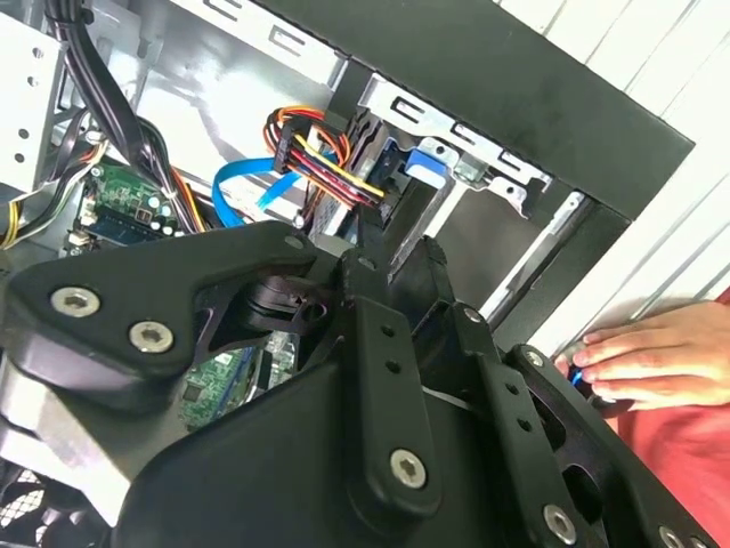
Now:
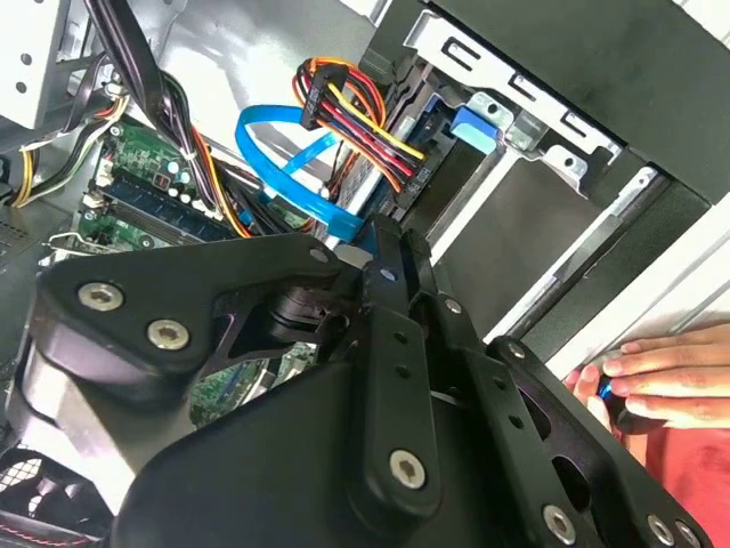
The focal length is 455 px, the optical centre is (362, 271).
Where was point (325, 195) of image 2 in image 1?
[300, 223]
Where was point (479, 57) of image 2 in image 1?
[423, 112]
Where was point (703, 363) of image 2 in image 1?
[657, 345]
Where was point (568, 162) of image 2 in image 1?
[510, 190]
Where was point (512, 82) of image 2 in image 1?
[454, 130]
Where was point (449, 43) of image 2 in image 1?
[397, 102]
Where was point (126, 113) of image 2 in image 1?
[105, 155]
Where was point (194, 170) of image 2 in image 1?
[175, 206]
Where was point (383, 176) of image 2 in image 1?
[349, 212]
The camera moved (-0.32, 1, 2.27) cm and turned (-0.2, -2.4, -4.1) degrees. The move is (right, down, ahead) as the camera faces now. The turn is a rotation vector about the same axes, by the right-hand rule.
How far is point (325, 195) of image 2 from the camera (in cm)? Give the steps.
Match in image 1: (300, 223)
Lens distortion: small
Without the rotation = (300, 223) rotated by (0.2, 2.4, 4.1) degrees = (323, 218)
Shift in y = 218 - 195 = 23 px
Pixels from centre = 218 - 271 = -53 px
Depth = (focal length * move down - pixels from centre * move ahead) / shift = (455 * 1 - (-53) * 2.27) / 23 = (455 - (-120.31)) / 23 = 575.31 / 23 = 25.0 cm
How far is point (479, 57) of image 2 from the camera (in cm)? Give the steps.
Match in image 1: (423, 112)
Lens distortion: small
Without the rotation = (423, 112) rotated by (0.2, 2.4, 4.1) degrees = (454, 115)
Shift in y = 115 - 57 = 58 px
Pixels from centre = 115 - 271 = -156 px
Depth = (focal length * move down - pixels from centre * move ahead) / shift = (455 * 1 - (-156) * 2.27) / 58 = (455 - (-354.12)) / 58 = 809.12 / 58 = 14.0 cm
